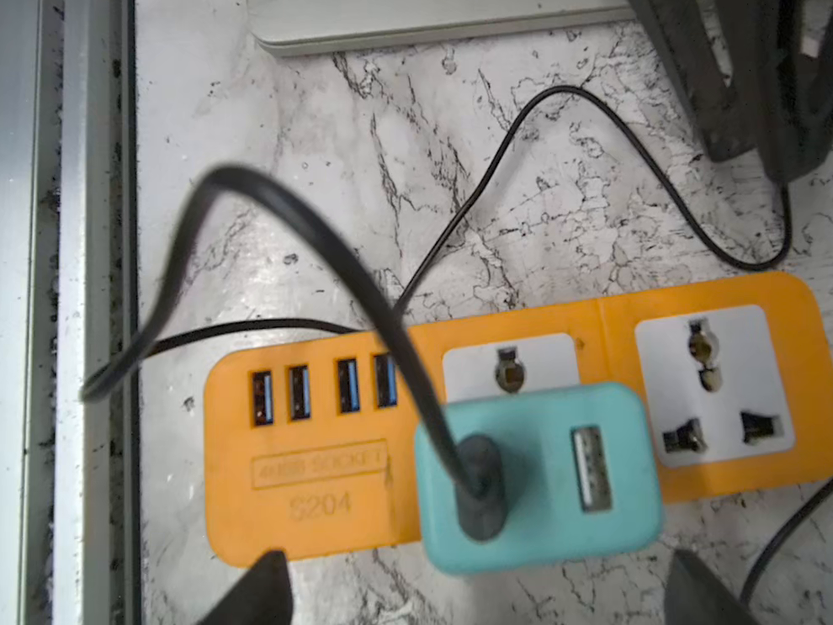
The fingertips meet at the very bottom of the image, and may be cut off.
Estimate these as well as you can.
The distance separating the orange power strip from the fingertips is 6.9 cm.
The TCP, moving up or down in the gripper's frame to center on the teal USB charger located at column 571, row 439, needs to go 2.2 cm up.
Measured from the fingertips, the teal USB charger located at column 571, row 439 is 2.8 cm away.
